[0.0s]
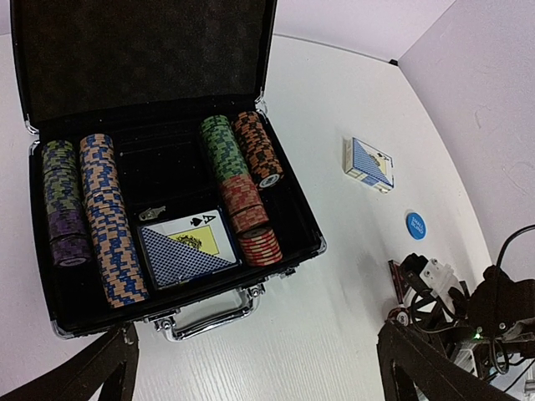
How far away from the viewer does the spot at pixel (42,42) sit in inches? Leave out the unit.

7.7

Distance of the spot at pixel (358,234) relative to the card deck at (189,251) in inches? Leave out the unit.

9.8

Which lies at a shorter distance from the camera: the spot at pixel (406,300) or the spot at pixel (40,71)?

spot at pixel (40,71)

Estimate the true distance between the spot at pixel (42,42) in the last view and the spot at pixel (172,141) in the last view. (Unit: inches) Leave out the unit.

7.6

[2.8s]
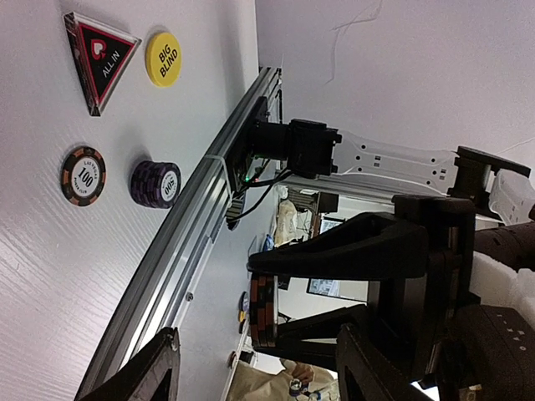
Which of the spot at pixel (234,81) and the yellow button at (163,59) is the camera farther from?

spot at pixel (234,81)

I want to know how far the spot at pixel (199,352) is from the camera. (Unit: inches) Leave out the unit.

16.0

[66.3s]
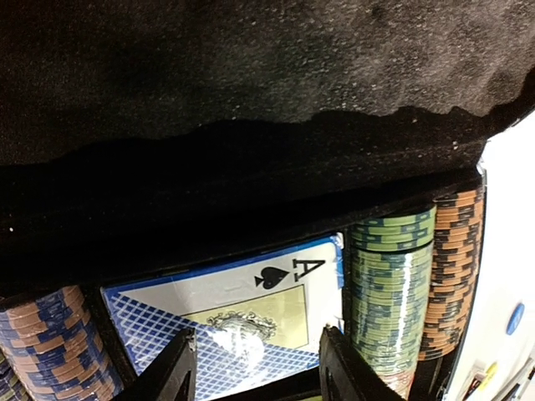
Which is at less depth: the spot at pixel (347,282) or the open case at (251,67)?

open case at (251,67)

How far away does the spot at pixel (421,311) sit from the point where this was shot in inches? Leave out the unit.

4.2

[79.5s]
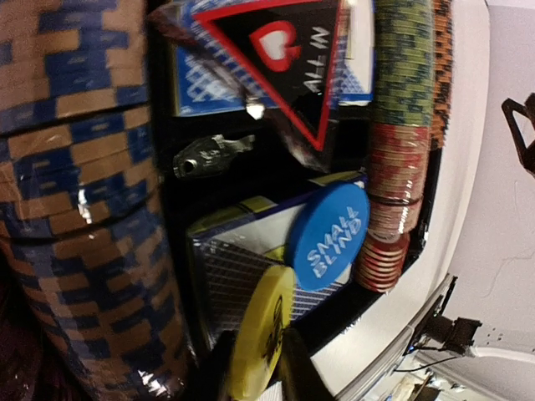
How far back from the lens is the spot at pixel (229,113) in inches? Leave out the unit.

3.2

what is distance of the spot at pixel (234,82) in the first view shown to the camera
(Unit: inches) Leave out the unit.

13.8

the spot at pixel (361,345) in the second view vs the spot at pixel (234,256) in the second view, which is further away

spot at pixel (234,256) in the second view

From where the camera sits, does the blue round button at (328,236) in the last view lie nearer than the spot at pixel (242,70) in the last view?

no

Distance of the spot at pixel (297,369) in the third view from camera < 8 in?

yes

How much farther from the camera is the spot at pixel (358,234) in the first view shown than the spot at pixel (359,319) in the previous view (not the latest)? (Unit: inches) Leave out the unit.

11.2

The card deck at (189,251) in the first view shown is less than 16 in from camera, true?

yes

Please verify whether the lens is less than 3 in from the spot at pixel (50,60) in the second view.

no

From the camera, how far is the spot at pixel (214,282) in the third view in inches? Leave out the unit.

3.7

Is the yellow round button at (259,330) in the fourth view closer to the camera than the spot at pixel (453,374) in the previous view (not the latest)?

yes

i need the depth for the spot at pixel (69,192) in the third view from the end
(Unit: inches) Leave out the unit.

6.0

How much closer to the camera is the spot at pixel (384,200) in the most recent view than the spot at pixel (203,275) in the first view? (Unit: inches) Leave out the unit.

5.2

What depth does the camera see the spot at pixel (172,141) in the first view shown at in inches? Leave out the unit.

13.0

